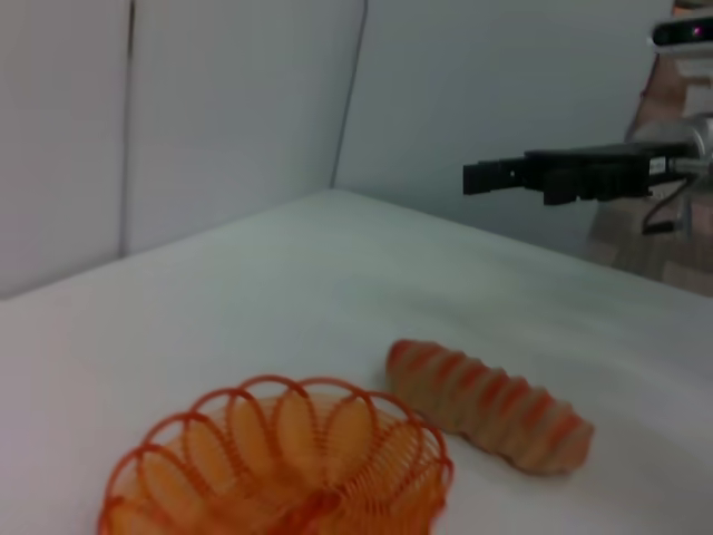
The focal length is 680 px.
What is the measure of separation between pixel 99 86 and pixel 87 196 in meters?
0.086

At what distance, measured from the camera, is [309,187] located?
2.854ft

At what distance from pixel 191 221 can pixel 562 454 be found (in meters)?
0.414

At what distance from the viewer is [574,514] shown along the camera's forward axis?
0.388 metres

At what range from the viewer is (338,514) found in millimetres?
341

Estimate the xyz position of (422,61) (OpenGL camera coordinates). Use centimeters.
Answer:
(9.3, 26.4, -86.0)

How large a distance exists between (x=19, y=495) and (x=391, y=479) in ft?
0.603

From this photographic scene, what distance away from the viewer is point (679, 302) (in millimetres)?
742

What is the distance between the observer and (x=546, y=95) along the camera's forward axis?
0.838 metres

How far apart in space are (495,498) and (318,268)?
0.323m

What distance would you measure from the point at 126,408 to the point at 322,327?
0.598ft

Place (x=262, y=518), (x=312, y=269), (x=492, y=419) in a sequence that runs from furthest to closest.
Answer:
(x=312, y=269) > (x=492, y=419) > (x=262, y=518)

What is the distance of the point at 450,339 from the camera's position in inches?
22.20

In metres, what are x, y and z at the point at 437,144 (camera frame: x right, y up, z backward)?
(0.115, 0.167, -0.891)

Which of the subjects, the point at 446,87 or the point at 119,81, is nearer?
the point at 119,81

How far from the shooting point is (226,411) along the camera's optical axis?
0.346 metres

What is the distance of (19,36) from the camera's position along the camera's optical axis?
0.438 metres

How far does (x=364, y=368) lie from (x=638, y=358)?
0.258 metres

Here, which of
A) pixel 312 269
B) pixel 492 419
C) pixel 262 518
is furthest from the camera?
pixel 312 269

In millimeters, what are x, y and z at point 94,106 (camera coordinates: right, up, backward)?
(-190, 123, -511)

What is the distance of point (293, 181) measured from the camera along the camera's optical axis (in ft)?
2.712

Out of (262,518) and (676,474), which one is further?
(676,474)

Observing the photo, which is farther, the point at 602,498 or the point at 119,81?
the point at 119,81
